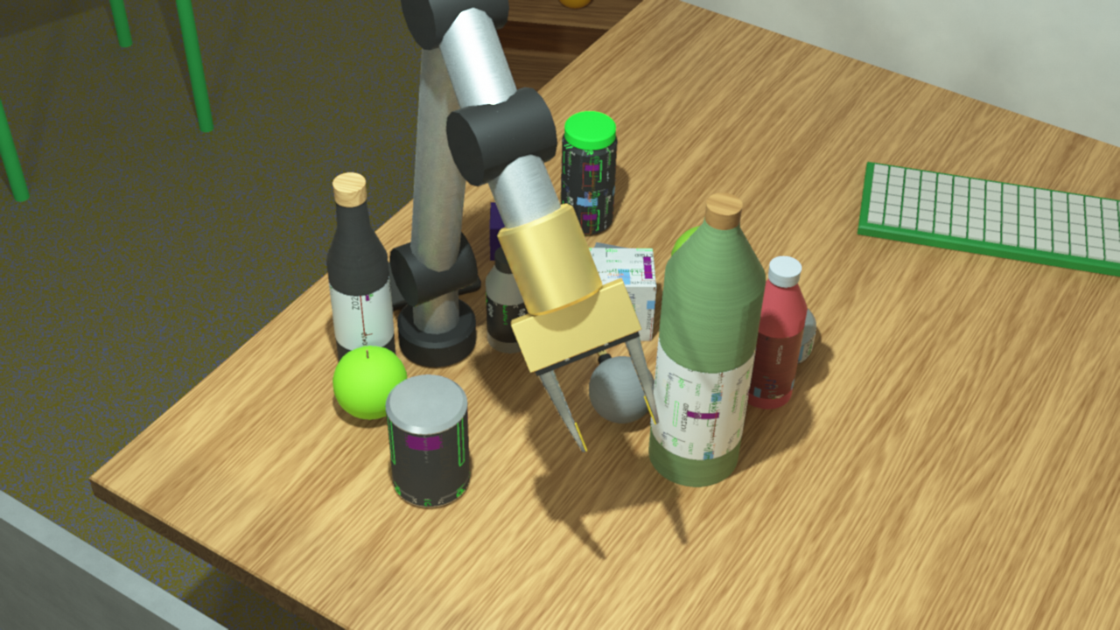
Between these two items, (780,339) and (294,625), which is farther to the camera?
(294,625)

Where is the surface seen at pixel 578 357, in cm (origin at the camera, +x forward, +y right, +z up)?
(116.0, 1.5, -3.5)

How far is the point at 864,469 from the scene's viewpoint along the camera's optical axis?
1.378 meters

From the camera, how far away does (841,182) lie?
5.618ft

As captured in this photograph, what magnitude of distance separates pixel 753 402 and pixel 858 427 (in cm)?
10.7

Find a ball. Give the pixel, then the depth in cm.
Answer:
(618, 391), 137.1 cm

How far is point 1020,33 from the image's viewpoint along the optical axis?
1760 millimetres

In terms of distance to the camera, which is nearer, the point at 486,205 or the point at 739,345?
the point at 739,345

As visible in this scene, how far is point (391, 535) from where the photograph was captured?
4.293 feet

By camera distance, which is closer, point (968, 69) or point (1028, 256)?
point (1028, 256)

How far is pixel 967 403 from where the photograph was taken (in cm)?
144.6

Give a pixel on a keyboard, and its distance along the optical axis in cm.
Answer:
(991,218), 164.0 cm

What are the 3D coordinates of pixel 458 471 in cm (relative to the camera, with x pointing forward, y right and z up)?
(131.2, -9.4, -14.5)

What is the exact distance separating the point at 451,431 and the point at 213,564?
25.9 cm

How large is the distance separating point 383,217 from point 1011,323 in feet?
4.529

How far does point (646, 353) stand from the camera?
149.1 cm

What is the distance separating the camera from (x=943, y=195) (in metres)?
1.670

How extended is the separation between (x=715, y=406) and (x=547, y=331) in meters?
0.212

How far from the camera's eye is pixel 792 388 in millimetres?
1439
